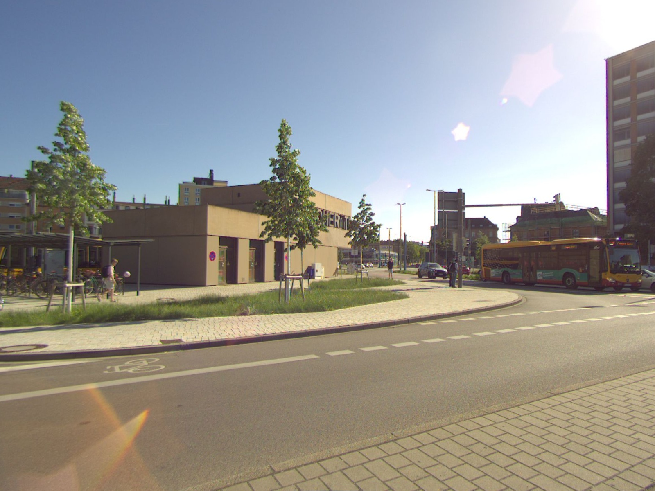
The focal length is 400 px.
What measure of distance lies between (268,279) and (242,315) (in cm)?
1757

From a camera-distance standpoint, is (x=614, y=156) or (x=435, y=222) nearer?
(x=435, y=222)

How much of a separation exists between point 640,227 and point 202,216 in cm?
4313

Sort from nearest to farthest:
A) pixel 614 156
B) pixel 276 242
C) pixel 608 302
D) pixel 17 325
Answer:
pixel 17 325, pixel 608 302, pixel 276 242, pixel 614 156

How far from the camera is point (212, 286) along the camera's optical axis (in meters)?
21.7

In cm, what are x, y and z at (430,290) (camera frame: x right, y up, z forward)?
(513, -213, 1994)

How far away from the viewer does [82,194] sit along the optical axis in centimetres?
1151

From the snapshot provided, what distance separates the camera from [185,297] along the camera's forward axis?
17319 millimetres

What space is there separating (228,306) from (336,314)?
11.4 ft

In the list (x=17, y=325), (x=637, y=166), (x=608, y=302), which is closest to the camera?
(x=17, y=325)

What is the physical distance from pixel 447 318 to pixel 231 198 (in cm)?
2663

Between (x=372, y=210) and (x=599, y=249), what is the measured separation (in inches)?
526

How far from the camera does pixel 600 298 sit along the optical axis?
50.6ft

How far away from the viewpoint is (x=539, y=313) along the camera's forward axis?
36.0ft

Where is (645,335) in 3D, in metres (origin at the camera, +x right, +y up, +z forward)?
(5.97, -1.63, 7.44)

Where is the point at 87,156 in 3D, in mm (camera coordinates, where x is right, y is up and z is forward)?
(-7224, 2560, 12287)

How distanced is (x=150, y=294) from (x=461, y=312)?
1364 centimetres

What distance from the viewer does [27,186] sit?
11.3 meters

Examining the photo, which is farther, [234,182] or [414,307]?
[234,182]

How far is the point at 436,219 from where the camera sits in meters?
26.3

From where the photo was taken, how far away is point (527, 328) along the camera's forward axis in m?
8.58

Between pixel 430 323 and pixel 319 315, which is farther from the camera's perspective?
pixel 319 315

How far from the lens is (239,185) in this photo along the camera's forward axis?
3362 cm
